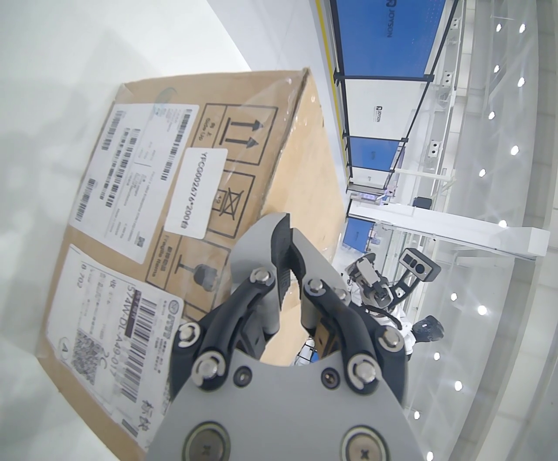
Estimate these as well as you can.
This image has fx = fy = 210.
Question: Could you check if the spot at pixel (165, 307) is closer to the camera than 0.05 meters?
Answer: Nope

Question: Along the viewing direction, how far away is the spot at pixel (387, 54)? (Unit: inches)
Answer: The spot at pixel (387, 54) sits about 82.2 inches away.

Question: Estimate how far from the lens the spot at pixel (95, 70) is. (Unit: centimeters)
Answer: It's 14.0 centimeters away.

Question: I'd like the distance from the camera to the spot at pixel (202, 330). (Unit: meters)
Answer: The spot at pixel (202, 330) sits about 0.069 meters away.

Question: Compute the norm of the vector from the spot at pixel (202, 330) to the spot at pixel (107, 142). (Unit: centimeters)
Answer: 16.1 centimeters

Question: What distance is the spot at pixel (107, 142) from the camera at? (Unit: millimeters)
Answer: Roughly 145 millimeters from the viewpoint.

